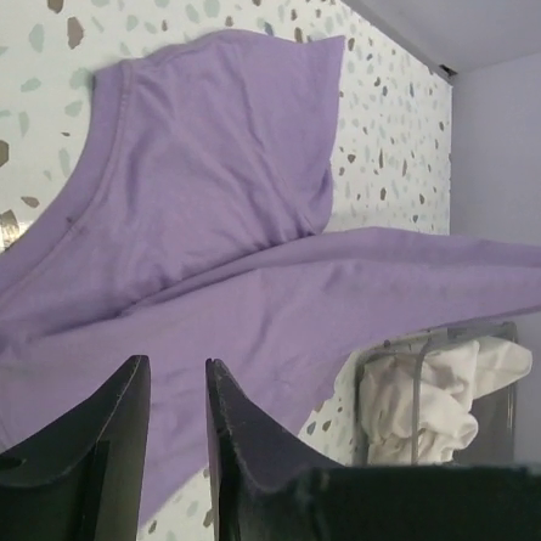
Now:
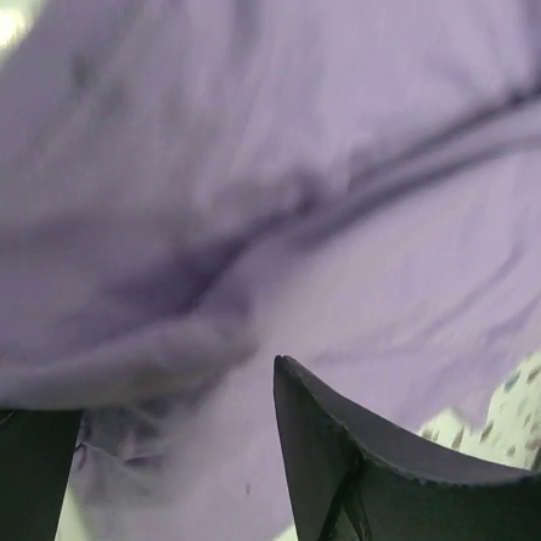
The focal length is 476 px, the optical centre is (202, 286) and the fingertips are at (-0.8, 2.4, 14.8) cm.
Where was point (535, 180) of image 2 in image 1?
[271, 283]
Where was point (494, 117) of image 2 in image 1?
[250, 254]
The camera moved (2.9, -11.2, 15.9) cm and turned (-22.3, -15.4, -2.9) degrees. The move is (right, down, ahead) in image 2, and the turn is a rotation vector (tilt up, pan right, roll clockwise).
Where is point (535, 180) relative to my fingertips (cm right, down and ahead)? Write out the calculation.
Same point in image 1: (271, 283)
Lens distortion: small
Without the rotation = (271, 283) rotated by (22.3, 15.4, 2.9) degrees = (430, 85)
Disparity in x = 430 - 535 = -105 px
Pixels from centre = 430 - 202 = 228 px
Depth = (focal length · move right - pixels from centre · move ahead) / disparity = (476 · 2.9 - 228 · 15.9) / (-105) = (1380.4 - 3625.2) / (-105) = -2244.8 / (-105) = 21.4 cm
Right of the camera ≈ 15.2 cm
Down from the camera ≈ -4.8 cm
Offset = (right, down, depth) - fingertips = (15.2, -4.8, 21.4) - (-0.8, 2.4, 14.8) = (16.0, -7.2, 6.6) cm
Between the fingers? no
